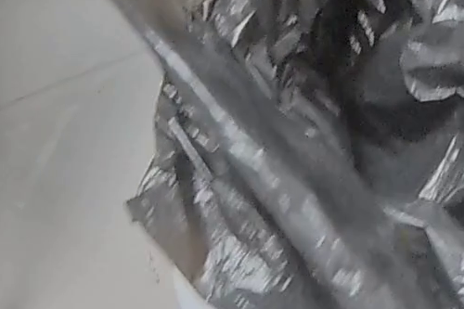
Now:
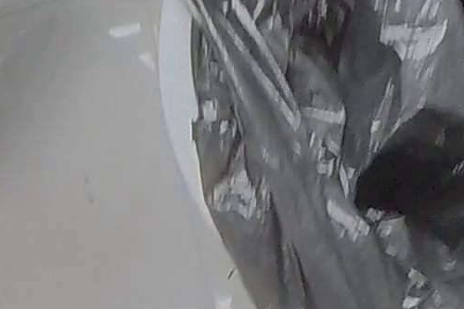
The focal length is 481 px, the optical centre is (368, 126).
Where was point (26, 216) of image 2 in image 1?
[93, 299]
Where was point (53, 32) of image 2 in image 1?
[106, 100]
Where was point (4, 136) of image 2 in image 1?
[64, 215]
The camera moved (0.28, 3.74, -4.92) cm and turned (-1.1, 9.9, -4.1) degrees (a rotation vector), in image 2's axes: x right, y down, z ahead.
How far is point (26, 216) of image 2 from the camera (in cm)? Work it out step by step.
Same point in image 1: (93, 299)
Lens distortion: too large to triangulate
Depth by eye ≈ 34.4 cm
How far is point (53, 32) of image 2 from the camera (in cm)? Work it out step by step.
Same point in image 1: (106, 100)
Lens distortion: too large to triangulate
Depth by eye ≈ 38.2 cm
